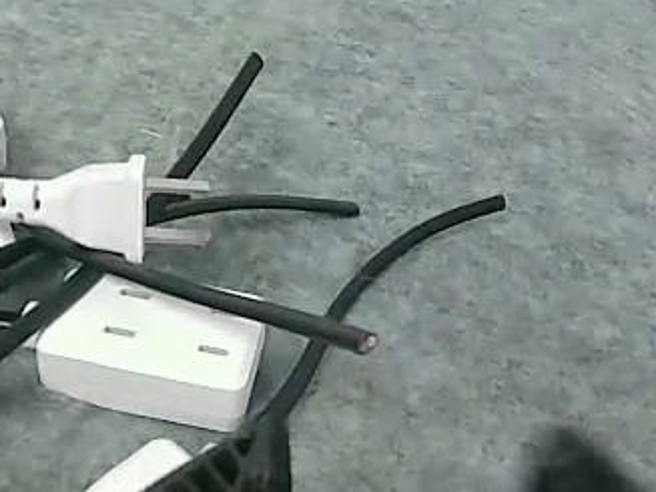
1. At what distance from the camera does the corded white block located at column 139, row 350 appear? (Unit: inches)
Around 8.1 inches.
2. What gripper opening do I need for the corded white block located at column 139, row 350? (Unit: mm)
Around 28 millimeters.
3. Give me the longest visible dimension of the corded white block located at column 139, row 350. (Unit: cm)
Around 4.7 centimeters.
